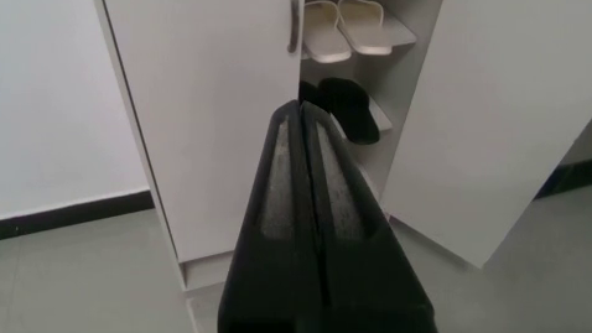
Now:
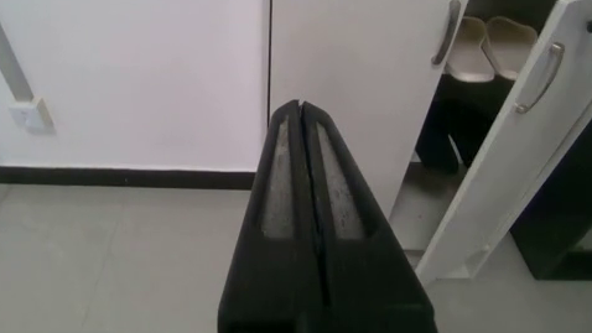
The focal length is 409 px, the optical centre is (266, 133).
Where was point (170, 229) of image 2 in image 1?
[77, 270]
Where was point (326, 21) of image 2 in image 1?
[171, 28]
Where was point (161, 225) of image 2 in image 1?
[66, 268]
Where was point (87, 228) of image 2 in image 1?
out of view
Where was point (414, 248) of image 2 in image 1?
hidden
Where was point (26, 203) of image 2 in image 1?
out of view
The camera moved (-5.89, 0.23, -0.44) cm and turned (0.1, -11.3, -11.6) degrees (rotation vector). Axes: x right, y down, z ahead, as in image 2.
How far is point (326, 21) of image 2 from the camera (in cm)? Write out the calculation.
Match in image 1: (171, 28)
Lens distortion: small
With the camera's turn undone = (171, 28) rotated by (-0.1, 11.3, 11.6) degrees = (275, 22)
Disparity in x = 275 - 326 = -51 px
Pixels from centre = 275 - 266 = 9 px
Depth = (focal length * move right - pixels from centre * move ahead) / disparity = (409 * (-5.89) - 9 * (-0.44)) / (-51) = (-2409.01 - (-3.96)) / (-51) = -2405.05 / (-51) = 47.2 cm
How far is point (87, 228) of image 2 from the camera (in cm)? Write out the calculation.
Match in image 1: out of view, so can't triangulate
Depth by eye ~ 100.1 cm
